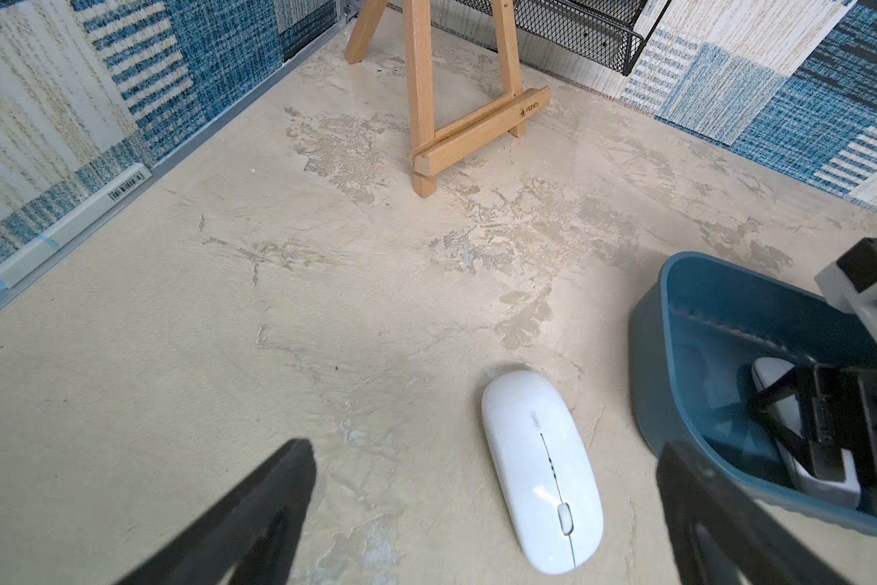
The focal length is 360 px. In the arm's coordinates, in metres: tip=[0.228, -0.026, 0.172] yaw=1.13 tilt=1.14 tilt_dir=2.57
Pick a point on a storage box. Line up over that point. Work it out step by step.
Storage box: pixel (713, 295)
Going straight down, the gripper lands at: (419, 508)
Offset right in the picture ≈ 0.241 m
Offset up in the picture ≈ 0.150 m
Picture right, in the arm's axes = (cos(yaw), sin(yaw)) = (cos(1.13), sin(1.13)) = (0.427, 0.904)
Picture up, in the arm's axes = (-sin(yaw), cos(yaw)) = (-0.904, 0.427)
Move = offset right · picture right + offset up · picture up = 0.241 · (0.427, 0.904) + 0.150 · (-0.904, 0.427) = (-0.033, 0.282) m
Target = tip + move = (0.228, -0.026) + (-0.033, 0.282) = (0.195, 0.256) m
Length of the move = √((-0.033)² + 0.282²) = 0.284 m
Lined up to begin with (within 0.02 m)? 0.284 ≥ 0.02, so no
